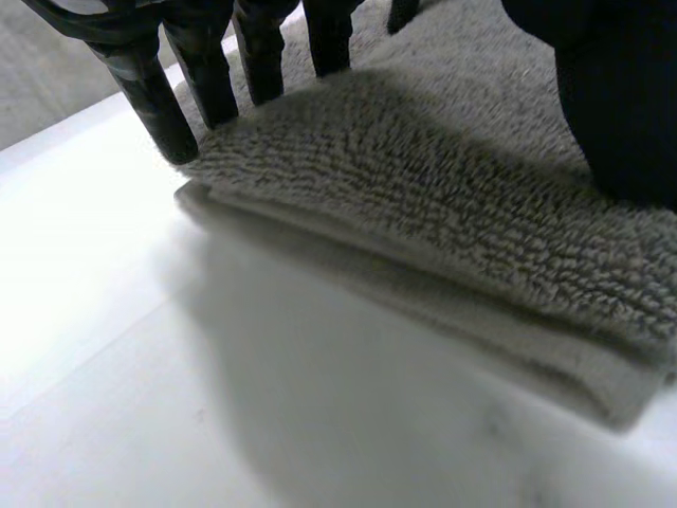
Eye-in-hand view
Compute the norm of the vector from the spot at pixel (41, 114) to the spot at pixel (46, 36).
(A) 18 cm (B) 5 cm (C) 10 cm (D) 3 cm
(C)
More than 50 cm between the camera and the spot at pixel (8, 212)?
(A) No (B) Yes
(A)
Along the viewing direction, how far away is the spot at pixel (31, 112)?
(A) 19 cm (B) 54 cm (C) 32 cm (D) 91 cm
(B)
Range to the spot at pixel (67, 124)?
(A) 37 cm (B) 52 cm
(B)
